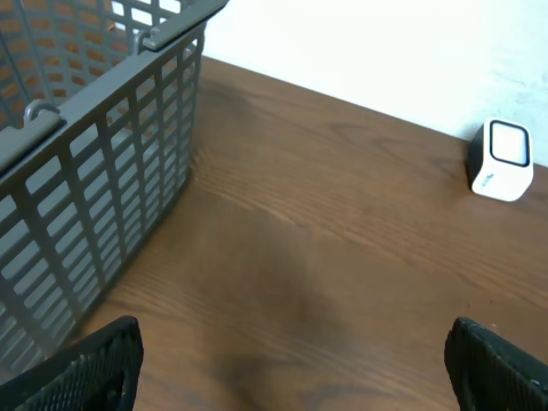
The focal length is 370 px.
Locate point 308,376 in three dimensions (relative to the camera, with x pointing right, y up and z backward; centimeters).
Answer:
(3.8, -18.6, -40.1)

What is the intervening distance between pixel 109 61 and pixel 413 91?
0.519 meters

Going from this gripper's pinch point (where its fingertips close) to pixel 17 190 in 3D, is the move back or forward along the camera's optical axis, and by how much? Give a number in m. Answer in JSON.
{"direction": "forward", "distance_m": 0.111}

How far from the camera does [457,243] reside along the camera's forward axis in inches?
21.55

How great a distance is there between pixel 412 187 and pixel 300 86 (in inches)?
12.34

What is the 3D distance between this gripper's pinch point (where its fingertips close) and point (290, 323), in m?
0.357

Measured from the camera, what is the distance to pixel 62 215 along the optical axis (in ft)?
1.265

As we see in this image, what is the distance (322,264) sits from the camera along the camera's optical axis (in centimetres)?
49.3

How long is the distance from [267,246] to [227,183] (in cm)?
12.3

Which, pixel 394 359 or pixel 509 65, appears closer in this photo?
pixel 394 359

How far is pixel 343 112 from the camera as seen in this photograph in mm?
718

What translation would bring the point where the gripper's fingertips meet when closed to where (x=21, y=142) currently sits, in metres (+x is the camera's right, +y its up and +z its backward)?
(-0.126, 0.065, -0.089)

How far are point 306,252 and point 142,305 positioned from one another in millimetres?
213

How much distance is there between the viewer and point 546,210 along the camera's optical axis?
0.622m

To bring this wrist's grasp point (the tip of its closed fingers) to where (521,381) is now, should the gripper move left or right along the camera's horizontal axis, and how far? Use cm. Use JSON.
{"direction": "right", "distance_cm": 3.9}

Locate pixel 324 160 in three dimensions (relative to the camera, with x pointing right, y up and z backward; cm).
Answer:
(8.6, 7.6, -62.3)

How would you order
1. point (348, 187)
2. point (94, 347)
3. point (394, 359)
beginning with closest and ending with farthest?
1. point (94, 347)
2. point (394, 359)
3. point (348, 187)

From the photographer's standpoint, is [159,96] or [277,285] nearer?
[159,96]

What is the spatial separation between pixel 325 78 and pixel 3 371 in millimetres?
658

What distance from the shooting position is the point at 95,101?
0.223 m

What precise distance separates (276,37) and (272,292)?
49.0 cm

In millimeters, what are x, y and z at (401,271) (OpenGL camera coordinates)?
(176, -90, -502)

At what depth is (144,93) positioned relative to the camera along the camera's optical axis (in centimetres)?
31.1

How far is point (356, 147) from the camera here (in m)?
0.657

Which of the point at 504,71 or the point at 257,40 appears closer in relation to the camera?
the point at 504,71

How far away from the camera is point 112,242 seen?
1.189 feet

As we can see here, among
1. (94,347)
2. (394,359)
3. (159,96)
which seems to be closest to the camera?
(94,347)
